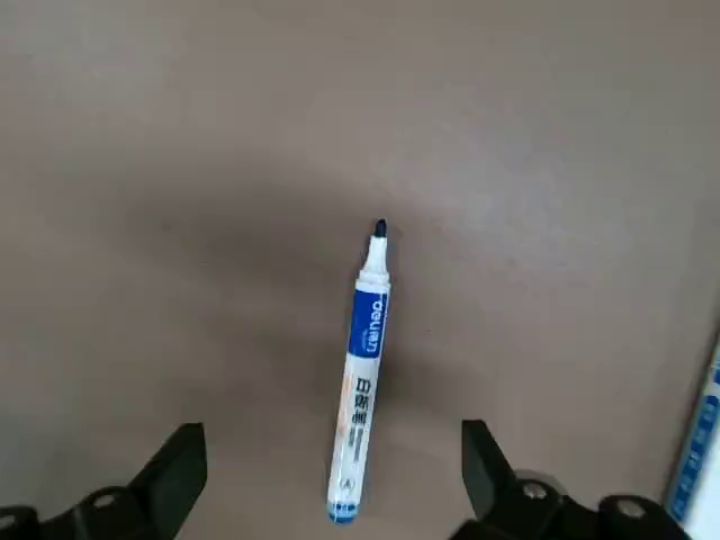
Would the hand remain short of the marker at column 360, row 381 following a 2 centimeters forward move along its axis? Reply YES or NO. YES
